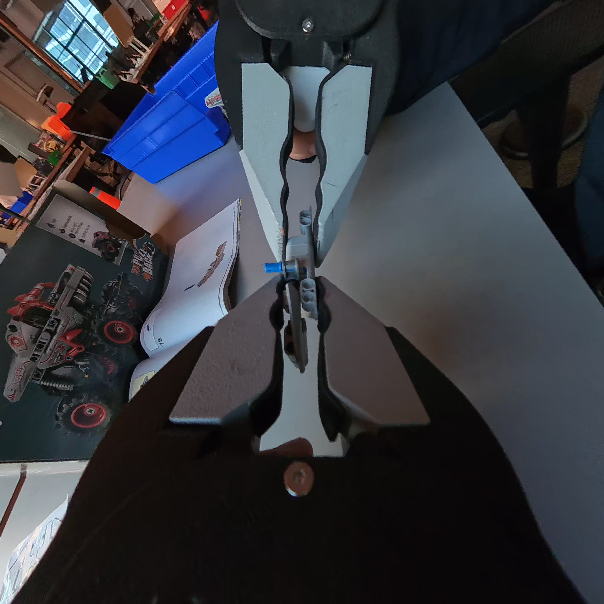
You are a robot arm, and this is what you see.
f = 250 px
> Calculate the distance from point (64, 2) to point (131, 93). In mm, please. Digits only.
4139
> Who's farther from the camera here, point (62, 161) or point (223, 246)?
point (62, 161)
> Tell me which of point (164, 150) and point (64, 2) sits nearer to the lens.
point (164, 150)
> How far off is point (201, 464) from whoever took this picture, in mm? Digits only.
52
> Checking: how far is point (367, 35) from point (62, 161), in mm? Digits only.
5323
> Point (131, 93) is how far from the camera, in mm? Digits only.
2723
